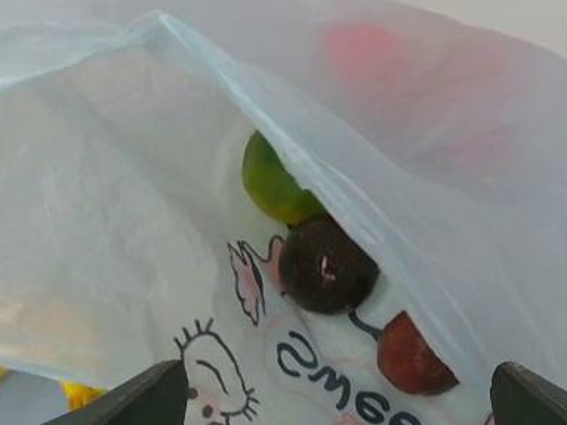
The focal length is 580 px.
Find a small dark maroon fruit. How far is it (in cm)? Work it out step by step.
Location: (327, 264)
Opposite edges: (287, 234), (357, 306)
Apparent size = sqrt((357 - 287)**2 + (306 - 234)**2) = 100 px
Actual size ~ 6.3 cm
Depth = focal length * actual size / apparent size = 580 * 6.3 / 100 = 36.5 cm
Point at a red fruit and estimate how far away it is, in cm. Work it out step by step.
Location: (416, 356)
Opposite edges: (383, 329), (434, 395)
Apparent size = sqrt((434 - 383)**2 + (395 - 329)**2) = 83 px
Actual size ~ 4.9 cm
Depth = focal length * actual size / apparent size = 580 * 4.9 / 83 = 34.2 cm
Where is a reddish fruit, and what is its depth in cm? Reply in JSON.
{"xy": [366, 49], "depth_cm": 46.0}
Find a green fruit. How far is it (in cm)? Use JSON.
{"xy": [277, 182], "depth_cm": 37.9}
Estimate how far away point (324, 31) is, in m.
0.47
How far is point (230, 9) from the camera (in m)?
0.48
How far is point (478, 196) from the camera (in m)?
0.41
